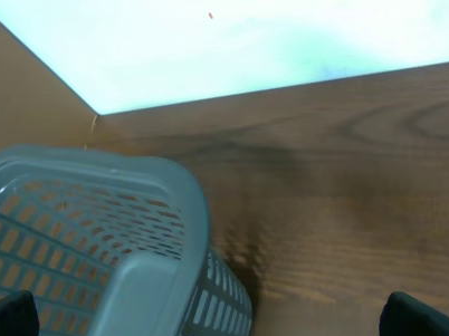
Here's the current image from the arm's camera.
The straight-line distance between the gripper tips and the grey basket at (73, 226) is 0.412 m.
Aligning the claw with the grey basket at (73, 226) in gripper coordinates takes 0.172 m left and 0.184 m down.
